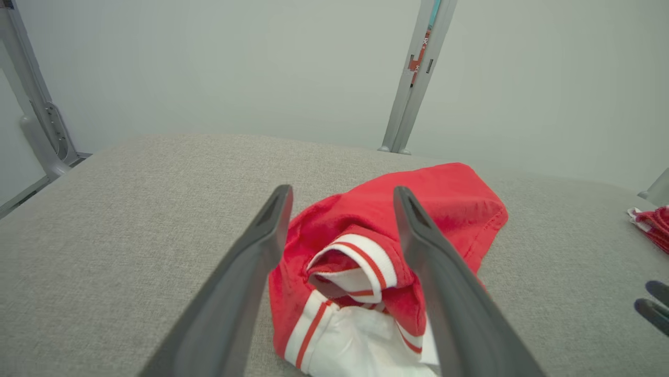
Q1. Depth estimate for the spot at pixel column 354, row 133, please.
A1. 750 mm or so.

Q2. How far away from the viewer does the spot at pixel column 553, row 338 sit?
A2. I'd estimate 210 mm.

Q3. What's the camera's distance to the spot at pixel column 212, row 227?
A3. Approximately 252 mm.

